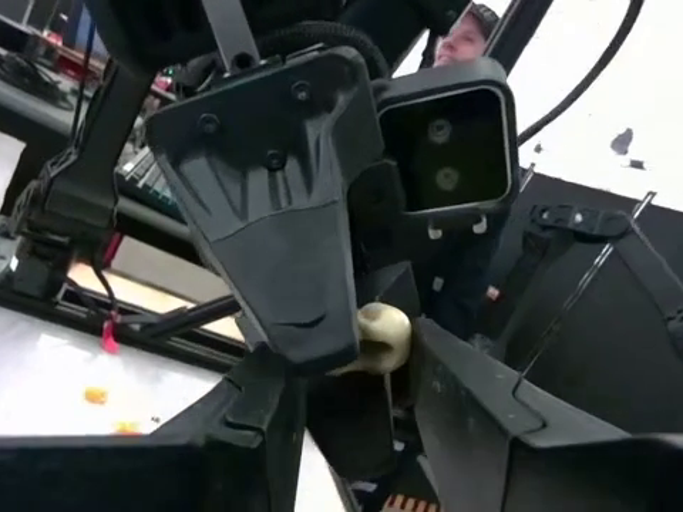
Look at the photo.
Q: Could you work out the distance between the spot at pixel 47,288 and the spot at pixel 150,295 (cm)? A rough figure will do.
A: 17 centimeters
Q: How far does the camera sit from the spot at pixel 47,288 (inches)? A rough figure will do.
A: 19 inches
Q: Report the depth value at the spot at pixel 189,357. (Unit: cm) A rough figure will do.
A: 55 centimeters
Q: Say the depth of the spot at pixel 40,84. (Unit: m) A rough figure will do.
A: 0.81 meters
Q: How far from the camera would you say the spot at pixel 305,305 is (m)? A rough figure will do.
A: 0.08 meters
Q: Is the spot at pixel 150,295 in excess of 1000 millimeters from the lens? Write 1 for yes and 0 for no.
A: 0
